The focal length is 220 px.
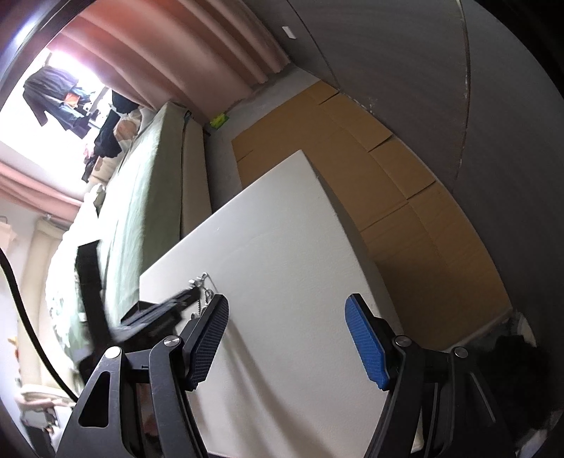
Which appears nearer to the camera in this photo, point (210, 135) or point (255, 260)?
point (255, 260)

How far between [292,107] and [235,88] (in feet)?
1.684

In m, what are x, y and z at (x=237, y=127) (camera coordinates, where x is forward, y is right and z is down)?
(1.238, -0.304, -0.741)

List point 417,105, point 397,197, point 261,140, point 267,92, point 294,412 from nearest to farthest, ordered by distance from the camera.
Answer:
point 294,412
point 417,105
point 397,197
point 261,140
point 267,92

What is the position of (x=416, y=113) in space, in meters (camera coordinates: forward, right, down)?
(0.432, 0.357, -0.350)

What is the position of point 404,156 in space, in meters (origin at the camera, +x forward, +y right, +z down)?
(0.619, 0.408, -0.291)

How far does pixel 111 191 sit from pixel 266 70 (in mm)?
1342

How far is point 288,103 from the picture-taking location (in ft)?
3.452

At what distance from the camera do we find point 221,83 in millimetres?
1117

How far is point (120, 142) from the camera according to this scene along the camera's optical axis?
4.026 ft

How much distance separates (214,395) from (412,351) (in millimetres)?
262

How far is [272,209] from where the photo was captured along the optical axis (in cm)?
26.0

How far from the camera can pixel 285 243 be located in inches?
9.24

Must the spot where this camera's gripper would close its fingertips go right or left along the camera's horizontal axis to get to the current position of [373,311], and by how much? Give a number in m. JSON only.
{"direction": "right", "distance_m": 0.072}

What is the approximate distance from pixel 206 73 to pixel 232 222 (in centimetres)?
135.1

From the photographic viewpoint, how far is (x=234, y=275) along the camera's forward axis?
26.2cm

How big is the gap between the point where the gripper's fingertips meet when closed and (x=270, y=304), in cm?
9.9

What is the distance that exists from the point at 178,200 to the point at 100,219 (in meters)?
0.885

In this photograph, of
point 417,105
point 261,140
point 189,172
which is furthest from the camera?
point 261,140

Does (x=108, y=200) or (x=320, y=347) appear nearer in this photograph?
(x=320, y=347)

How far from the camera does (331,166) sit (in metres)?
0.765

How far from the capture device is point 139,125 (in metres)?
1.184

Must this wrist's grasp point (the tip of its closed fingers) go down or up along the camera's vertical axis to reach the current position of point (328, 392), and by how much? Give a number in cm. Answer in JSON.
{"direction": "down", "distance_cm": 10.0}

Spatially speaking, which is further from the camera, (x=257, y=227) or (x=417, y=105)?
(x=417, y=105)

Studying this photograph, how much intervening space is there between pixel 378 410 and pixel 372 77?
0.791 meters

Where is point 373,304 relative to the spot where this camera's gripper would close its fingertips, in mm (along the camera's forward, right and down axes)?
(35, 73, 15)

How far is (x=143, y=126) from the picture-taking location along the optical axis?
110.6 cm
